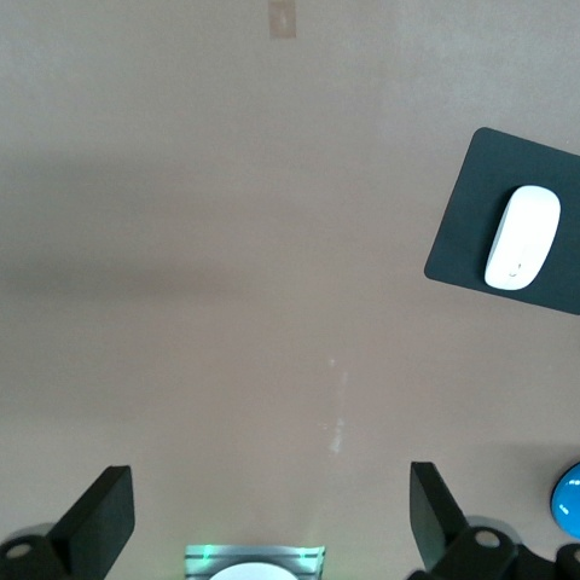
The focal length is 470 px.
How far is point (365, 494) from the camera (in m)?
0.626
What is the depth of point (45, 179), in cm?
44.7
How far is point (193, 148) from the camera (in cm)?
44.4
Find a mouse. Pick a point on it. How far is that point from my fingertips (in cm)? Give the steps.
Where the fingertips would meet: pixel (274, 472), depth ≈ 16.4 cm
Mouse: pixel (526, 230), depth ≈ 46.6 cm
Forward = object depth − fingertip depth = 46.6 − 16.4 = 30.2 cm
Right of the fingertips ≈ 23.3 cm
Down from the fingertips ≈ -12.7 cm
Distance = √(forward² + right² + down²) = √(30.2² + 23.3² + (-12.7)²) = 40.2 cm
